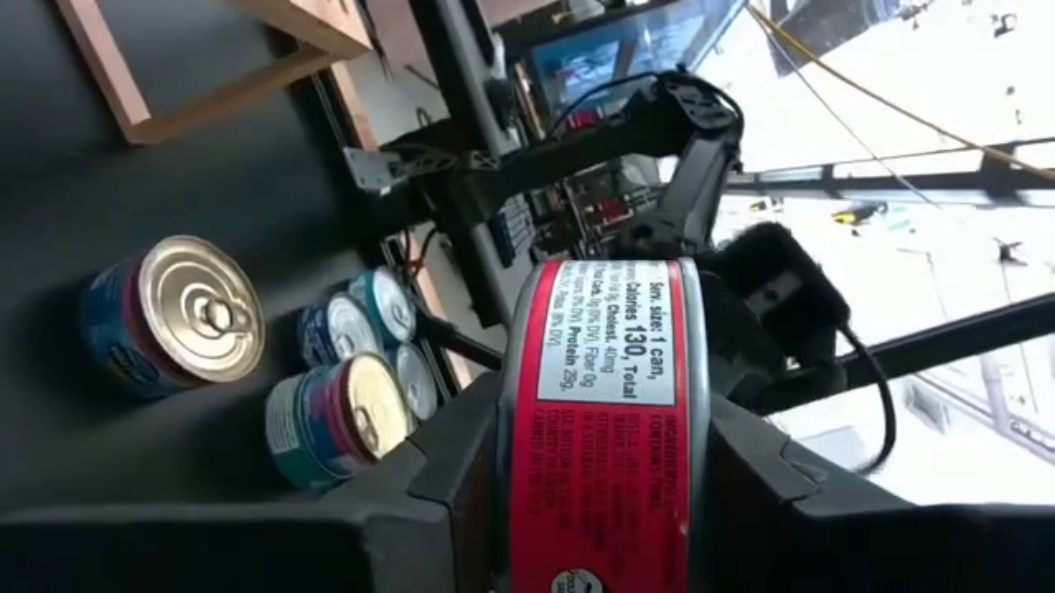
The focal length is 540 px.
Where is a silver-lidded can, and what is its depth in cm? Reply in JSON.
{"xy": [375, 289], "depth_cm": 54.3}
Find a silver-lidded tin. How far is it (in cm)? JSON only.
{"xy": [170, 305], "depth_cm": 27.7}
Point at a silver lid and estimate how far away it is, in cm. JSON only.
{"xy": [203, 313], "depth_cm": 29.9}
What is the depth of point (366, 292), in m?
0.541
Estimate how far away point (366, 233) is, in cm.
62.2
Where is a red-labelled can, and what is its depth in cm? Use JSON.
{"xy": [605, 404], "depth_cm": 8.2}
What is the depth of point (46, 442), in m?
0.239
